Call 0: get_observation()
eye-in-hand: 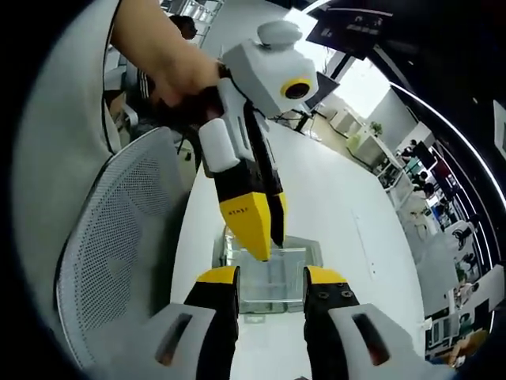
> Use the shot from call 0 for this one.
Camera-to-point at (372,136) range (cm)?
around 329.4 cm
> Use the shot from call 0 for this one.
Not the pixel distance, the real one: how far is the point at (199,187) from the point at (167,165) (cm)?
around 11.6 cm
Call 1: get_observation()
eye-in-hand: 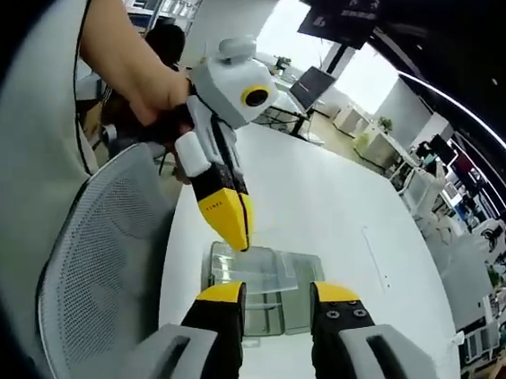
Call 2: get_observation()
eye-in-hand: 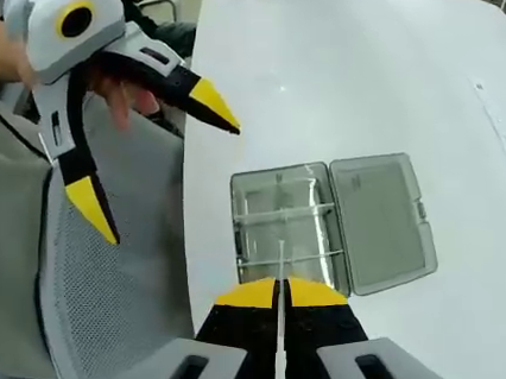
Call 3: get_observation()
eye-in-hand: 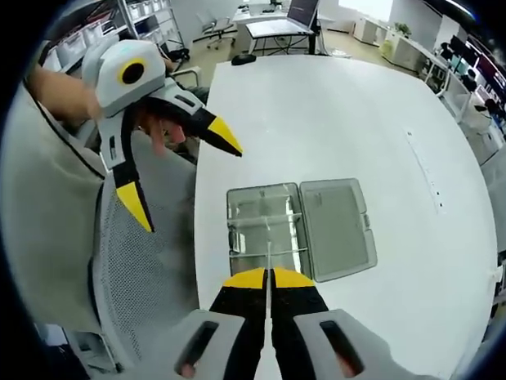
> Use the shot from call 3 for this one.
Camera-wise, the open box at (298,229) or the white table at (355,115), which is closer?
the open box
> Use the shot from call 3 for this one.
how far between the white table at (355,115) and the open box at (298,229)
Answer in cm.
around 36.6 cm
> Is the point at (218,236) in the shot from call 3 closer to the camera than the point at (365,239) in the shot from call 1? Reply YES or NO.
YES
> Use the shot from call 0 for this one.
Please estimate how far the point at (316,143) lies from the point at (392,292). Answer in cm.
around 84.7 cm
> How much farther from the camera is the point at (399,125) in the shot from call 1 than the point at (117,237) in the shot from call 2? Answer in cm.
416.5 cm
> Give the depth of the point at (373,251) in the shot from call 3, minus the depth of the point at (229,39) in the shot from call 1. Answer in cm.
9.1 cm
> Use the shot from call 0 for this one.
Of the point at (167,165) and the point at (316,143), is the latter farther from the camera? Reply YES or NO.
YES
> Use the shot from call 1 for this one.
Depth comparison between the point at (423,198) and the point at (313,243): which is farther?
the point at (423,198)
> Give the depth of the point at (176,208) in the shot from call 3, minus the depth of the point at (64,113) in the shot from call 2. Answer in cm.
19.6 cm
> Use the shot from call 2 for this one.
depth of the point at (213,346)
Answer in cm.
around 5.9 cm
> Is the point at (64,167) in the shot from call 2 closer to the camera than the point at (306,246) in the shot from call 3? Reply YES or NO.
YES
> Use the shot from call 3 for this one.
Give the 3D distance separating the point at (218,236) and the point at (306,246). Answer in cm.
around 15.6 cm
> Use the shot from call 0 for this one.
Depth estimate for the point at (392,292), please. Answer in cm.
around 43.0 cm
